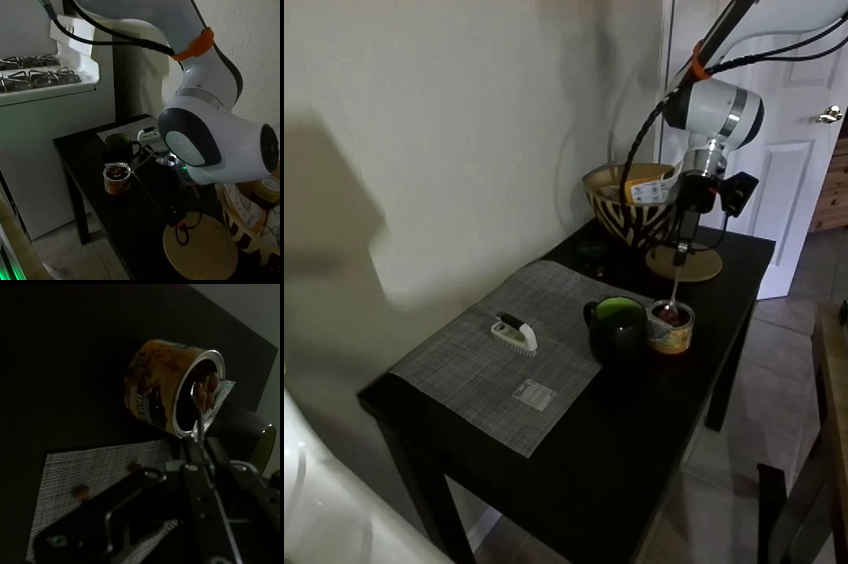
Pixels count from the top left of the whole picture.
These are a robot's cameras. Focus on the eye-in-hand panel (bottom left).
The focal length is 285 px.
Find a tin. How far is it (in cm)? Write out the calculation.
Location: (154, 385)
Opposite edges: (156, 427), (194, 347)
Size in the image = √((194 - 156)² + (427 - 347)²) = 89 px
Actual size ≈ 7.3 cm
Depth = focal length · actual size / size in the image = 285 · 7.3 / 89 = 23.4 cm
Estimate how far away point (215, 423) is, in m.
0.309
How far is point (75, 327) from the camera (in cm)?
20.7
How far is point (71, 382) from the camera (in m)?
0.221
